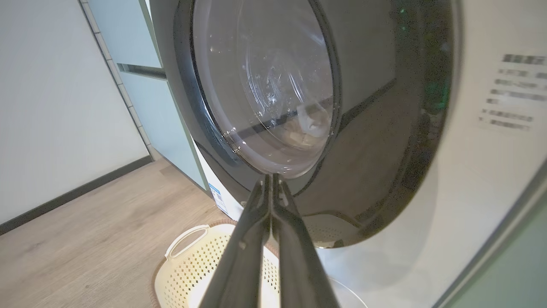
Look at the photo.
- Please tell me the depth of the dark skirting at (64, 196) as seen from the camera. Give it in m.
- approx. 0.89 meters
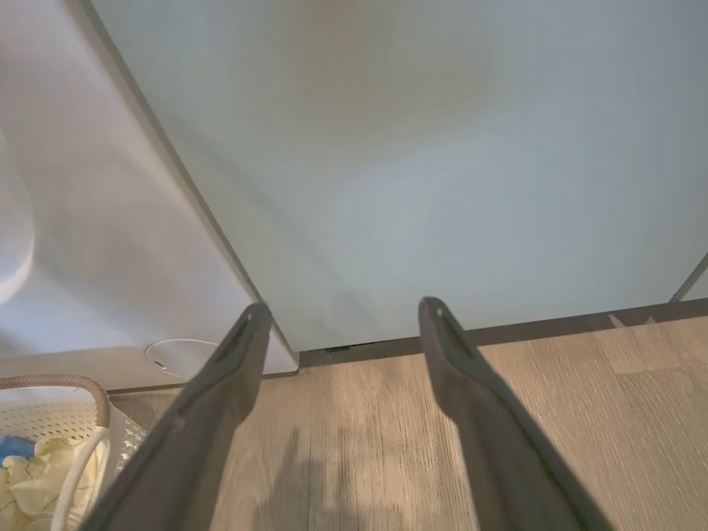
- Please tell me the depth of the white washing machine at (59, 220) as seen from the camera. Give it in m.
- approx. 0.24 meters
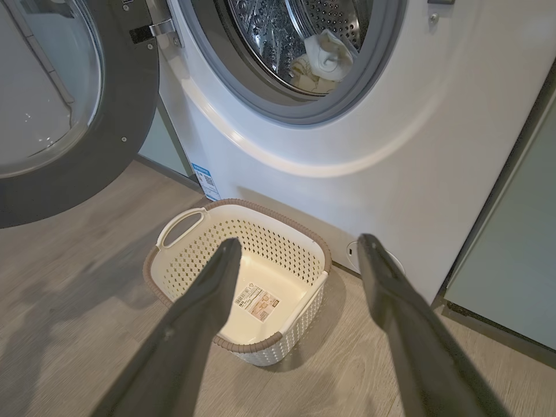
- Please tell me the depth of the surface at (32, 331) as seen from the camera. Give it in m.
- approx. 0.61 meters
